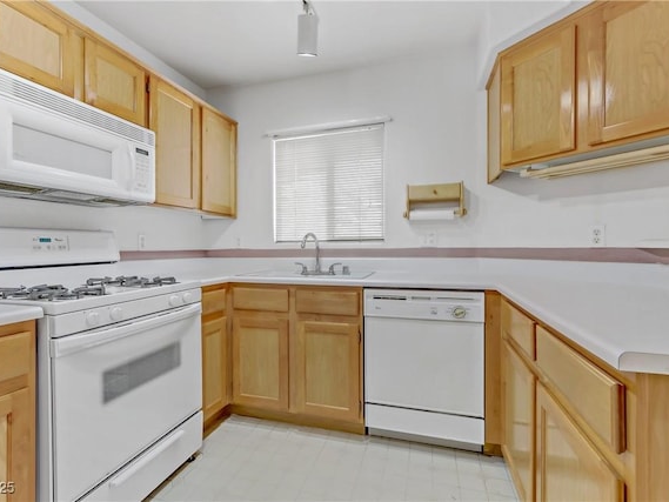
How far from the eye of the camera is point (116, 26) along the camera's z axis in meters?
2.15

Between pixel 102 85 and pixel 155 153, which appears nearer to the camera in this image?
pixel 102 85

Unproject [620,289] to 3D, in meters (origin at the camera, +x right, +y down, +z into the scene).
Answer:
(1.16, 0.16, 1.51)

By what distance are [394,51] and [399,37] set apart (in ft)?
0.53

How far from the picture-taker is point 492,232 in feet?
7.81

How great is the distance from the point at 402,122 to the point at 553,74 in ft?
3.37

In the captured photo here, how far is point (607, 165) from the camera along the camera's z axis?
1646 millimetres

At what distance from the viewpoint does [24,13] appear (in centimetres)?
142

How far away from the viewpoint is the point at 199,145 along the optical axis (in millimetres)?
2496

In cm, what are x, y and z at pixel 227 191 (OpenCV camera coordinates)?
(-85, -47, 286)

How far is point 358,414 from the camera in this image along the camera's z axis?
6.86 ft

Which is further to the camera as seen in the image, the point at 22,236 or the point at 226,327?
the point at 226,327

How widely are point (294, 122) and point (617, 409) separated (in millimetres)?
2648

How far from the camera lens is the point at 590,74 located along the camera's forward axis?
1574 millimetres

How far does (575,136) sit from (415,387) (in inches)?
57.2

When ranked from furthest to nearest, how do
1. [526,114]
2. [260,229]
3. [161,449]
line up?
[260,229]
[526,114]
[161,449]

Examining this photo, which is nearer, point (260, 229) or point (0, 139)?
point (0, 139)

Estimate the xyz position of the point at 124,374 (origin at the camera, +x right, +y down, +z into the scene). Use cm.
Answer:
(-85, 50, 144)

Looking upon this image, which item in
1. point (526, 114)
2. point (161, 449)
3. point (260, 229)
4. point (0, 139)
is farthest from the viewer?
point (260, 229)

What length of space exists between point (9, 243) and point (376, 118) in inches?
88.1

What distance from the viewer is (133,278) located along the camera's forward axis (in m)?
1.88

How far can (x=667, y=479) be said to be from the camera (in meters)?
0.66

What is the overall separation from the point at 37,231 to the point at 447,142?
2420mm
